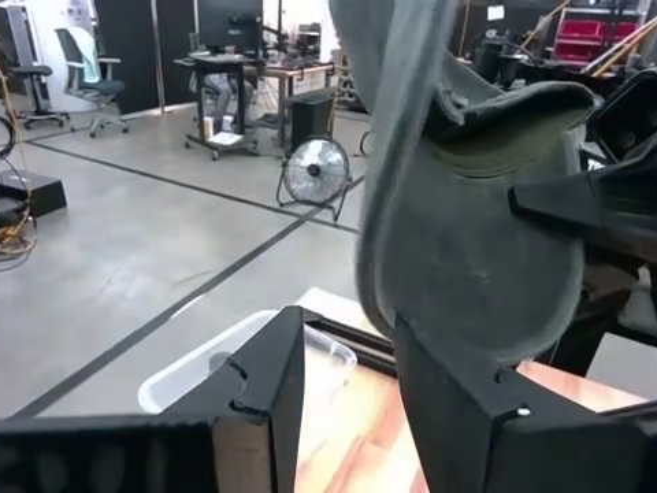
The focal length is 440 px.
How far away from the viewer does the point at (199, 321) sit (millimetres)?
2266
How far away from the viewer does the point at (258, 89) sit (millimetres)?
5071
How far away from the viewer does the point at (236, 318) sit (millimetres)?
2320
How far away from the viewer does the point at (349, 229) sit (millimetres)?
3393
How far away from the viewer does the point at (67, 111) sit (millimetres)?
5333
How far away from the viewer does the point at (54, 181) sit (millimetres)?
3185
